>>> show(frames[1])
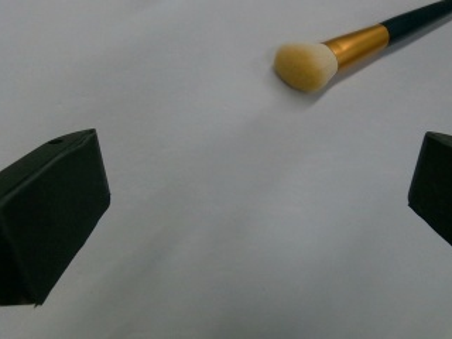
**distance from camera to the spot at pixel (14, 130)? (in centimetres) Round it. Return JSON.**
{"value_cm": 17}

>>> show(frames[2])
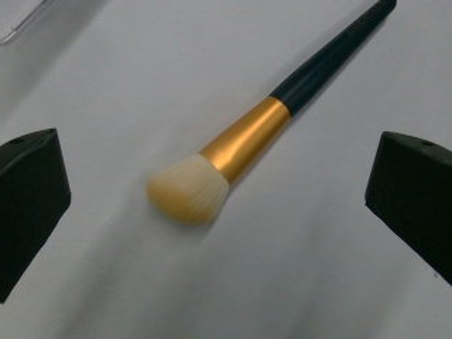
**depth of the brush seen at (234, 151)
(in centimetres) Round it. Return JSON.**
{"value_cm": 15}

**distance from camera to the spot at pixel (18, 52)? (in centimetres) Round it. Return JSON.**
{"value_cm": 15}

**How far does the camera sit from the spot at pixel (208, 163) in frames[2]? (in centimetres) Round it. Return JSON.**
{"value_cm": 14}

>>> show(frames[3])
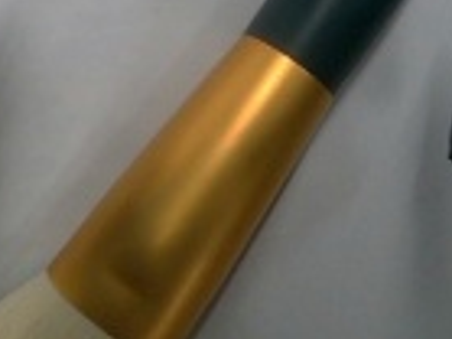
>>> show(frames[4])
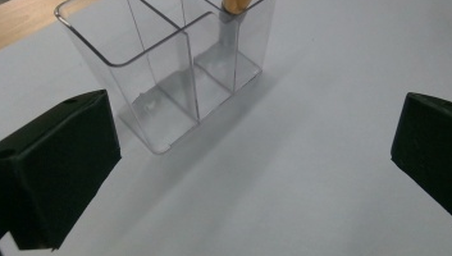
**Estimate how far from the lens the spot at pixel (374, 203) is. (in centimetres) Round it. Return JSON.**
{"value_cm": 20}

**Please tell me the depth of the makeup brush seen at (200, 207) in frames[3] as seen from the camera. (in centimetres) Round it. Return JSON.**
{"value_cm": 10}

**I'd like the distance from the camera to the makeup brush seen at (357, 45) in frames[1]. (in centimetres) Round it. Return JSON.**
{"value_cm": 19}

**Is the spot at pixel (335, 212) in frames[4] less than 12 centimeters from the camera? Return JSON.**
{"value": false}

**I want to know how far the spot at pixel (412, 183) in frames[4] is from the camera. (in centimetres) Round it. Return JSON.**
{"value_cm": 21}

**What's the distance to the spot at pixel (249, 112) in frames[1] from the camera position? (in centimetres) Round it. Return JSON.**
{"value_cm": 18}

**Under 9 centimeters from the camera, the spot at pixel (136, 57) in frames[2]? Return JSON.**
{"value": false}

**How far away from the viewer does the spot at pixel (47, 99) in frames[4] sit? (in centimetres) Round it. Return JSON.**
{"value_cm": 25}

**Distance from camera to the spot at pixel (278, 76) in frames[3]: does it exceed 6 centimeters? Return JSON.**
{"value": true}

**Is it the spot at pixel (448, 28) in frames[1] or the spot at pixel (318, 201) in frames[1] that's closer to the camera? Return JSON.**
{"value": "spot at pixel (318, 201) in frames[1]"}

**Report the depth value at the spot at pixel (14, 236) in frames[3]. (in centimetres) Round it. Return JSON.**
{"value_cm": 11}

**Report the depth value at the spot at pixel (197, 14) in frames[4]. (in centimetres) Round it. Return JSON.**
{"value_cm": 21}

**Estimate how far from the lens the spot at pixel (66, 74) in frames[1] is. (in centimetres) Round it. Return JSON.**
{"value_cm": 18}

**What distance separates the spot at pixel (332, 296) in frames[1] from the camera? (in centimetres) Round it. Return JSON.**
{"value_cm": 16}

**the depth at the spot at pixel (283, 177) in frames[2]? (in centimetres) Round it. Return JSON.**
{"value_cm": 16}

